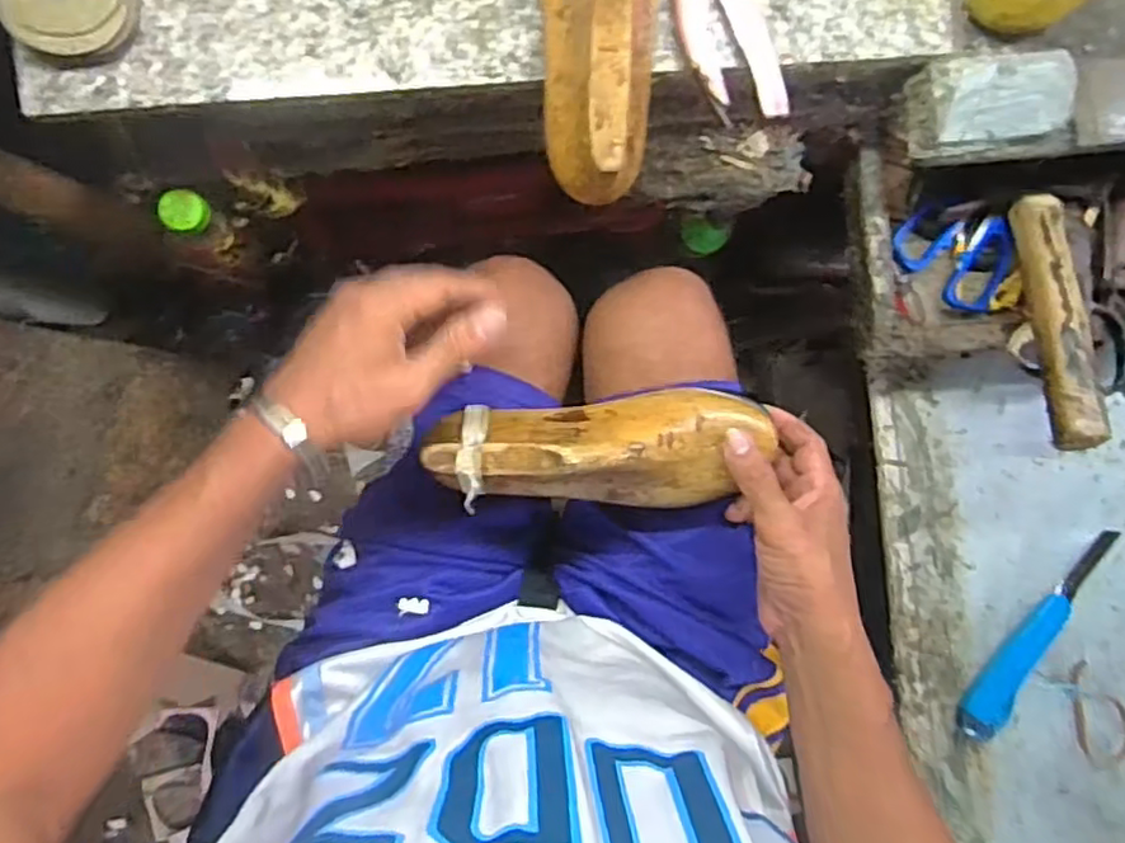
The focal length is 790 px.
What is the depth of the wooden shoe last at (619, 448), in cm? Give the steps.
Edge pixels: (425, 469), (778, 437)
Physical span ≈ 23.3 cm
Apparent span = √((778 - 425)² + (469 - 437)²) = 354 px
Distance from the camera = focal length · physical span / apparent span = 790 · 23.3 / 354 = 52.0 cm
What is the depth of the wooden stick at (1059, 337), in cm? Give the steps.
Edge pixels: (1032, 195), (1087, 449)
Physical span ≈ 19.3 cm
Apparent span = √((1087 - 1032)² + (449 - 195)²) = 260 px
Distance from the camera = focal length · physical span / apparent span = 790 · 19.3 / 260 = 58.6 cm
